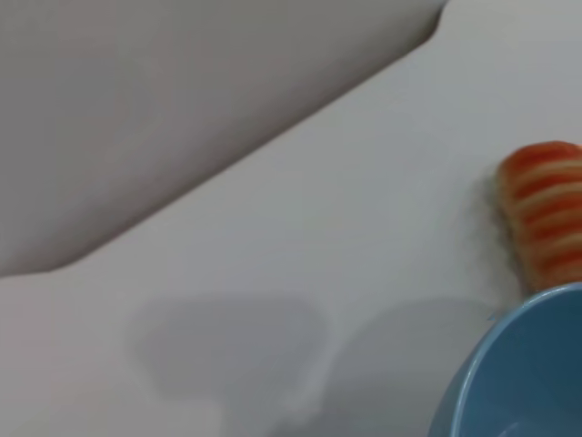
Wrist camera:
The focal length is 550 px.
depth to point (x=406, y=296) (inches): 12.6
point (x=191, y=125) depth value (inches): 14.2
depth at point (x=394, y=216) (inches): 13.7
point (x=283, y=122) or point (x=245, y=314) in front: point (x=245, y=314)
d(point (x=406, y=296), point (x=394, y=216)) (inches): 2.1
point (x=521, y=247) camera depth (inches): 12.5
